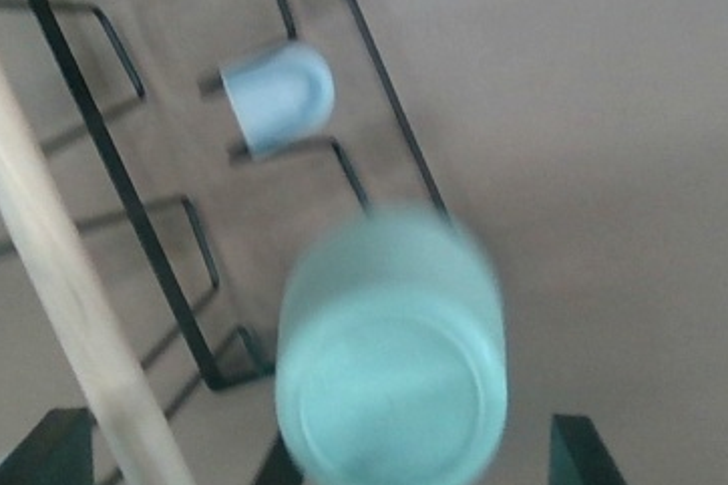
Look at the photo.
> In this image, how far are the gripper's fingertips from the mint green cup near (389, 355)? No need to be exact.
Roughly 34mm.
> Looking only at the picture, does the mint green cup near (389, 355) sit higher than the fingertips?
Yes.
